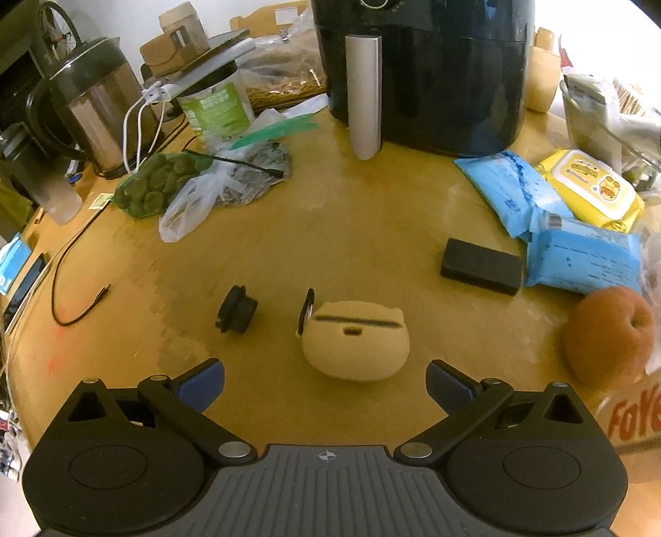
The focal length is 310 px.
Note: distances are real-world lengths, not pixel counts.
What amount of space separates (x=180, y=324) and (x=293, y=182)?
19.3cm

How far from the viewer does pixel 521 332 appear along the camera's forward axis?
20.6 cm

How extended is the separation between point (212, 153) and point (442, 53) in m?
0.279

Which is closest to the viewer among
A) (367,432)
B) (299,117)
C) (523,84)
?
(367,432)

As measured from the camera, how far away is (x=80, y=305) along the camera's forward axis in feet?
0.995

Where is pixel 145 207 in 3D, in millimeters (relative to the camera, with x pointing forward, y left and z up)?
(341, 234, 102)

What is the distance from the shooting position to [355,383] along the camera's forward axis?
0.212 m

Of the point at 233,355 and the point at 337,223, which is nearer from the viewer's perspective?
the point at 233,355

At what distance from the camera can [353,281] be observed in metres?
0.254

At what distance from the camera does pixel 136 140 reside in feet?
1.426

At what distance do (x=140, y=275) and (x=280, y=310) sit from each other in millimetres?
182

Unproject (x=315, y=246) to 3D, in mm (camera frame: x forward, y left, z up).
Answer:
(280, 11, 37)

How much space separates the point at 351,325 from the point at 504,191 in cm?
20.9

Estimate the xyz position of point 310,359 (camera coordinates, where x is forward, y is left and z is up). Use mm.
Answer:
(198, 11, -47)

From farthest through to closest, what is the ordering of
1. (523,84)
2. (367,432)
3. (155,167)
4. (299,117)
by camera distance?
(299,117), (155,167), (523,84), (367,432)

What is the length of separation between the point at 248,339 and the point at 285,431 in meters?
0.080

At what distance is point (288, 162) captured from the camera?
13.70 inches

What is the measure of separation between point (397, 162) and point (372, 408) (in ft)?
0.858

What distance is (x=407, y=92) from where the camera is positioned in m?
0.268

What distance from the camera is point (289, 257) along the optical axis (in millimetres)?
279

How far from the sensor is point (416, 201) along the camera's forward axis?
289 millimetres

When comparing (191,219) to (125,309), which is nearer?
(125,309)

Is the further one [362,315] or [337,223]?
[337,223]
